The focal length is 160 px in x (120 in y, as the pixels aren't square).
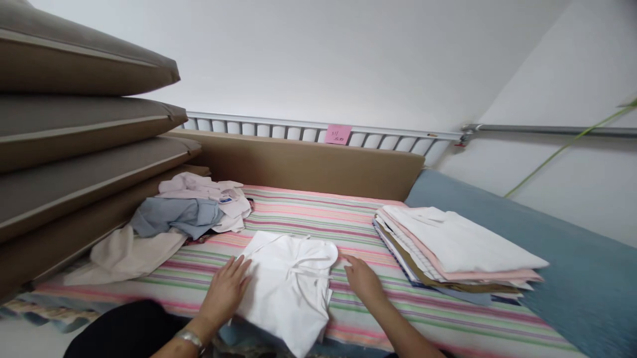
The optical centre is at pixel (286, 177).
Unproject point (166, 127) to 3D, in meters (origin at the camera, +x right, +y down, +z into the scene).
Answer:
(-0.469, -0.258, 0.607)

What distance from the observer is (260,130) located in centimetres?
100.9

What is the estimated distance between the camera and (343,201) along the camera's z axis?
0.848 m

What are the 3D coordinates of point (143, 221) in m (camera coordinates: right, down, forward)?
(-0.441, 0.181, 0.481)

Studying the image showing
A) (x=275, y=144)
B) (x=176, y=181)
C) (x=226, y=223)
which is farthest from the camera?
(x=275, y=144)

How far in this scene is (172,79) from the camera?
1.668ft

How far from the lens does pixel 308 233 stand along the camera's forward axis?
58.7 centimetres

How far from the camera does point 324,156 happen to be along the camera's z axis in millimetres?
896

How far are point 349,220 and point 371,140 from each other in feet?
2.197

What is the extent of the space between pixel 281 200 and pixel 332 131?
61.3 cm

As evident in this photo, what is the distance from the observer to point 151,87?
1.574 feet

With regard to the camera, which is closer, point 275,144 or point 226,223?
point 226,223

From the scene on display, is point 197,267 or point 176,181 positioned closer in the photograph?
point 197,267

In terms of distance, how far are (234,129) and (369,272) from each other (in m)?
1.104

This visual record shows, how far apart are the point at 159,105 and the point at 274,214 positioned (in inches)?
27.18

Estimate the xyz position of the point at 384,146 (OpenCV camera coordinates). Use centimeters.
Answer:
(62.2, -25.9, 98.4)

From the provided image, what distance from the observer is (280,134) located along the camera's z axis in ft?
3.310

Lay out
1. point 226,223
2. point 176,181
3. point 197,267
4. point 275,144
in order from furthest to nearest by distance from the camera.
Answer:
1. point 275,144
2. point 176,181
3. point 226,223
4. point 197,267

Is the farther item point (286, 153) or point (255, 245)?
point (286, 153)

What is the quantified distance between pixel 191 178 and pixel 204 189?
88 millimetres

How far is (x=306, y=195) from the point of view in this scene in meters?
0.885

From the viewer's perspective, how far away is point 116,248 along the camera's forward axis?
1.360ft

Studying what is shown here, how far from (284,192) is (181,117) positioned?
65.7cm
